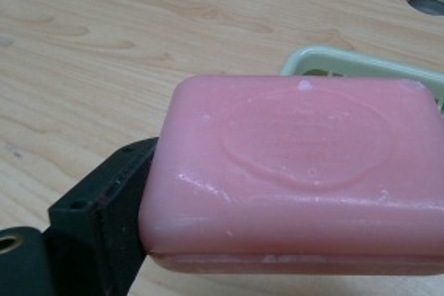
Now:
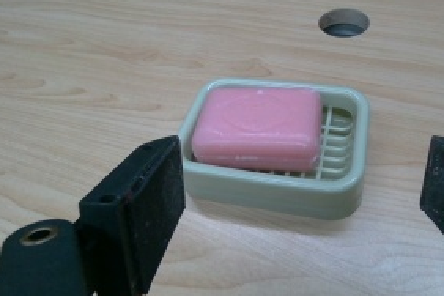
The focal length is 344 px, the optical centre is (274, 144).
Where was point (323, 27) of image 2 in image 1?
[408, 1]
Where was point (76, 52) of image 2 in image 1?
[123, 0]
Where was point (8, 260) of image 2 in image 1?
on the gripper
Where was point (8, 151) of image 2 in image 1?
[49, 107]
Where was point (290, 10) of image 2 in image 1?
out of view
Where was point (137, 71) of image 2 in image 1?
[195, 29]
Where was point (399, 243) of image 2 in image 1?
out of view
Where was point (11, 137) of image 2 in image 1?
[52, 91]
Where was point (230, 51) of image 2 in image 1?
[303, 17]
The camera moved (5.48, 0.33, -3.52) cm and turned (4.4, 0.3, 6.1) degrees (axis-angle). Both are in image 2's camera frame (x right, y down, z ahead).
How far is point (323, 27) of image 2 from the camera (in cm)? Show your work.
Same point in image 1: (408, 1)
Lens distortion: small
With the camera's turn undone = (408, 1) rotated by (-4.4, -0.3, -6.1) degrees = (388, 19)
Shift in x = 388 - 323 = 65 px
Pixels from centre = 388 - 274 = 114 px
Depth = (focal length × move right - pixels from centre × move ahead) / shift = (344 × 5.48 - 114 × (-3.52)) / 65 = (1885.12 - (-401.28)) / 65 = 2286.4 / 65 = 35.2 cm
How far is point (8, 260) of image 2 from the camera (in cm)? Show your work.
Same point in image 1: it moves with the camera, so can't triangulate
Depth by eye ≈ 5.5 cm
